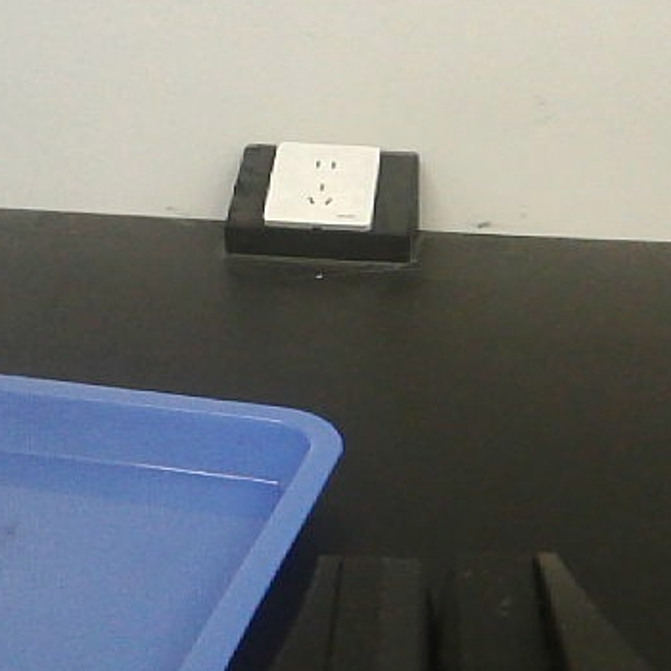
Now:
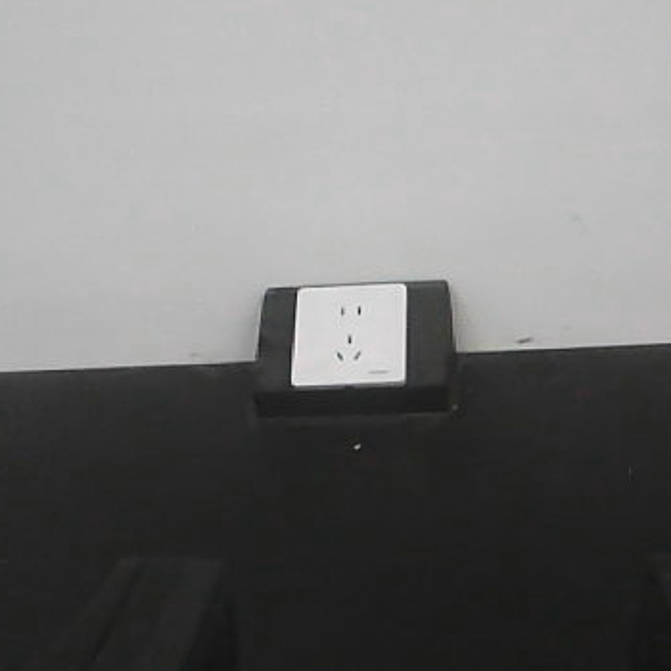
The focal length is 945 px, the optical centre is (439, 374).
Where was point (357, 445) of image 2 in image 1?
[319, 275]
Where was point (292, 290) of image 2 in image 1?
[272, 146]
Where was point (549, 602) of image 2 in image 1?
[488, 375]
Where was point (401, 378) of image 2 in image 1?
[367, 223]
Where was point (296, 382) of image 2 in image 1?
[267, 217]
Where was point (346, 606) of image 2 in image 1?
[299, 365]
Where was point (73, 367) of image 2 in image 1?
[51, 210]
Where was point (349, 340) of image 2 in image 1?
[322, 188]
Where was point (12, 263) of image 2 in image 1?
[7, 97]
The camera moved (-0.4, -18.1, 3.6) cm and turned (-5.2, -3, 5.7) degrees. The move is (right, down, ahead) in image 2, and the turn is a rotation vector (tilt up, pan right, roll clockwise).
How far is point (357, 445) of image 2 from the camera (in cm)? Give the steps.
Match in image 1: (319, 275)
Lens distortion: small
Without the rotation = (319, 275) rotated by (5.2, 3, -5.7) degrees = (354, 198)
Parallax in y = 198 − 445 = -247 px
Pixels from centre = 198 − 374 = -176 px
Depth = (focal length × move down − pixels from centre × move ahead) / parallax = (945 × (-18.1) − (-176) × 3.6) / (-247) = (-17104.5 − (-633.6)) / (-247) = -16470.9 / (-247) = 66.7 cm
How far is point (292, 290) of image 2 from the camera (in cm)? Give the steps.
Match in image 1: (272, 146)
Lens distortion: small
Without the rotation = (272, 146) rotated by (5.2, 3, -5.7) degrees = (293, 71)
Parallax in y = 71 − 290 = -219 px
Pixels from centre = 71 − 374 = -303 px
Depth = (focal length × move down − pixels from centre × move ahead) / parallax = (945 × (-18.1) − (-303) × 3.6) / (-219) = (-17104.5 − (-1090.8)) / (-219) = -16013.7 / (-219) = 73.1 cm
